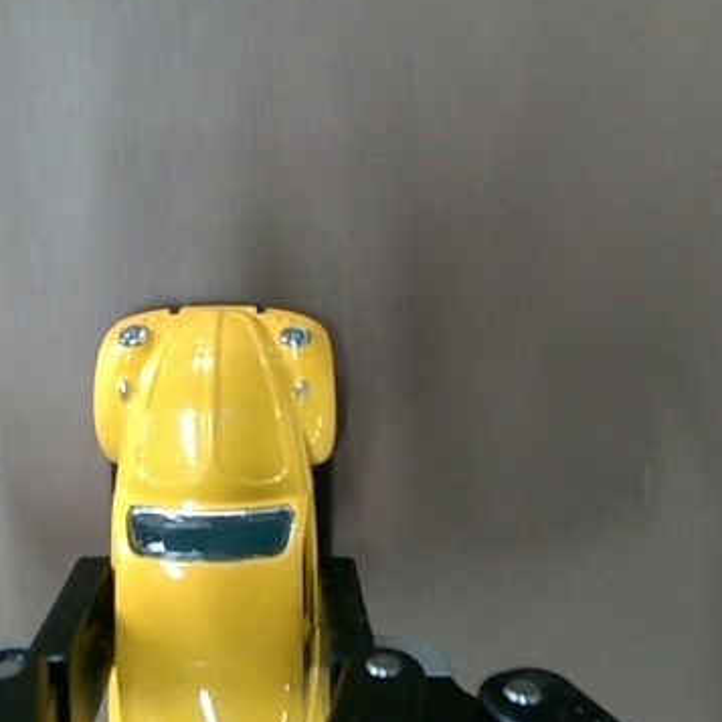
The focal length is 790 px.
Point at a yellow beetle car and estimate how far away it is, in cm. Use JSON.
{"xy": [213, 395], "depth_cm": 14.0}
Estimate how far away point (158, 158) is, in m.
0.154
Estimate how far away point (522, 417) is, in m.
0.158
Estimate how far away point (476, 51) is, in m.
0.151
